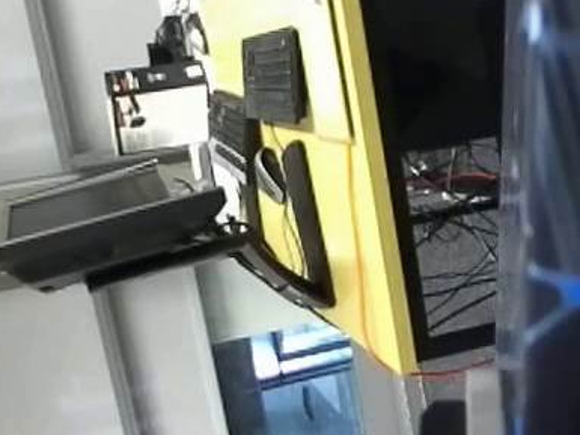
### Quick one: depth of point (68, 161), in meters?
Approximately 3.798 meters.

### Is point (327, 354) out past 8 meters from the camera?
No

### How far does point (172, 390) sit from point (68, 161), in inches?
Roughly 37.0 inches in a straight line.

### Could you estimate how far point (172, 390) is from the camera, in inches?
158.8 inches from the camera.

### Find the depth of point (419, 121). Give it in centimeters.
Roughly 220.1 centimeters.

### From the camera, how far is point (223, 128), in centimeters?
Depth: 220.7 centimeters.

